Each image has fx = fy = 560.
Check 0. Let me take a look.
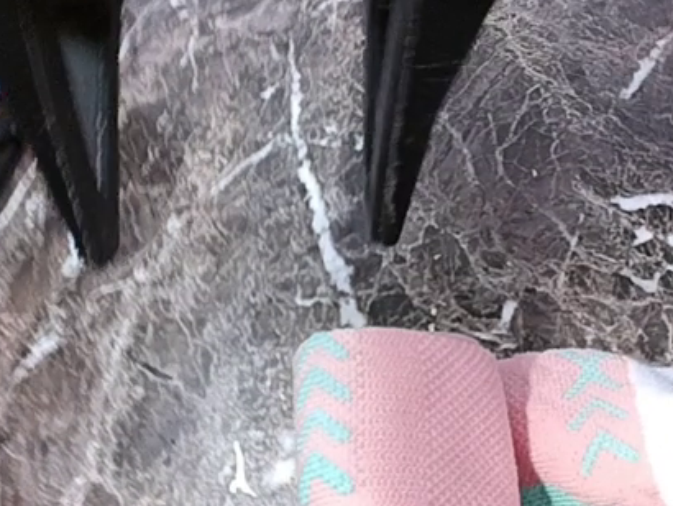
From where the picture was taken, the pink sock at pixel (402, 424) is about 3.7 inches away.
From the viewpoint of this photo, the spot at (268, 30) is 11.9 inches away.
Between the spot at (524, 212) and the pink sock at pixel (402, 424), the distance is 3.9 inches.
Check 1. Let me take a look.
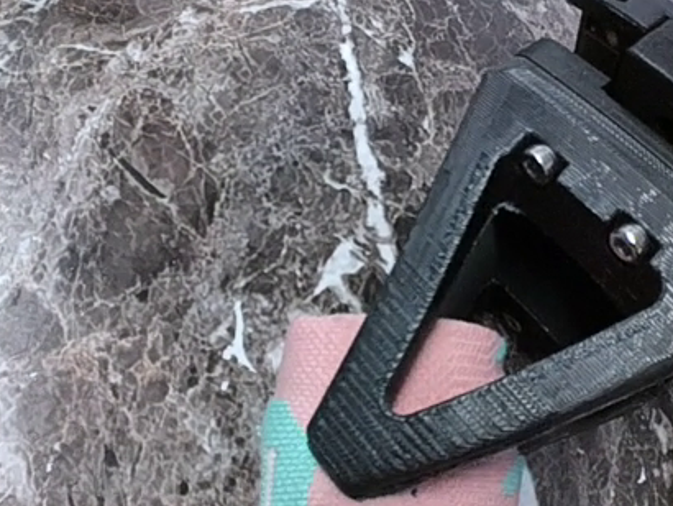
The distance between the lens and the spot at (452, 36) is 8.8 inches.
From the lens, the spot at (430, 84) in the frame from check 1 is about 8.0 inches away.
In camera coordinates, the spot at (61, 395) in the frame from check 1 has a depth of 4.4 inches.
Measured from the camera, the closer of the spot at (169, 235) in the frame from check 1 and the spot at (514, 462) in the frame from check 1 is the spot at (514, 462) in the frame from check 1.
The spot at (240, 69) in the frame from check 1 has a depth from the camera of 6.8 inches.
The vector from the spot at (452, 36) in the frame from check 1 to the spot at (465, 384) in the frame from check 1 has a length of 6.9 inches.
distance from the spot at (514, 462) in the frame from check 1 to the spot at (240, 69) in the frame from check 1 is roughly 5.5 inches
